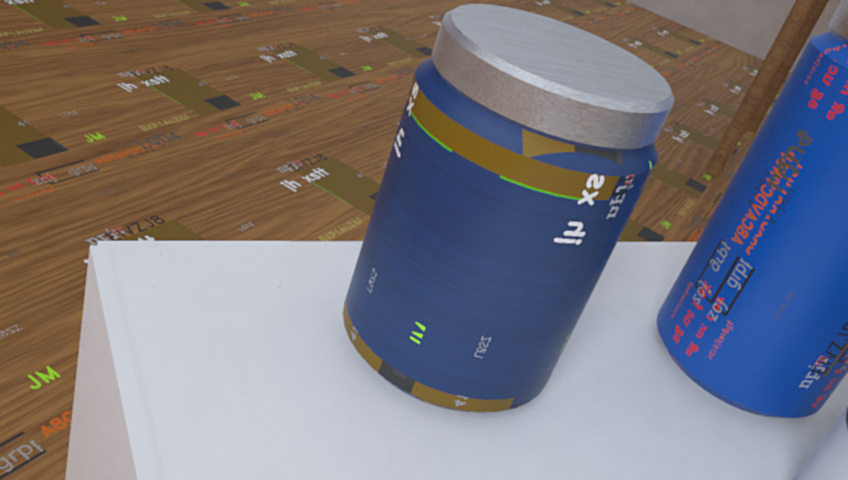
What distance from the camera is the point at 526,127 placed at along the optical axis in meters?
0.22

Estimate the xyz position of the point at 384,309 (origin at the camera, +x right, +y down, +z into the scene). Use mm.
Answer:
(-13, 22, 259)

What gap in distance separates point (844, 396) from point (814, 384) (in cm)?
6.0

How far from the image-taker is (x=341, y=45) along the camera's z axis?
1473 mm

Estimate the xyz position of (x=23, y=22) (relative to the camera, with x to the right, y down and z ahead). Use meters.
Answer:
(-0.570, -0.309, 1.157)

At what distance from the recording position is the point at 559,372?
30.8 centimetres

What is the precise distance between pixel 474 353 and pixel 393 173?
0.06m

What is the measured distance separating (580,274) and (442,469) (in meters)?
0.07

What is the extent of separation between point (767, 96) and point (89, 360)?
1.73 meters

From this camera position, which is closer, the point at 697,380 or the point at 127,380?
the point at 127,380

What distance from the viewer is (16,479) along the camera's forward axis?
0.55m

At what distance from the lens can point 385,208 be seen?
25.6 cm

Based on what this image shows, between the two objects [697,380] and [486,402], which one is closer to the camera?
[486,402]

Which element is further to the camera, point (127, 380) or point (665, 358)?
point (665, 358)

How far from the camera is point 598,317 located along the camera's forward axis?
1.147ft

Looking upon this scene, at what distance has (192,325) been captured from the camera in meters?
0.27

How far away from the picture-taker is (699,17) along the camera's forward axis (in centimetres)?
255.8
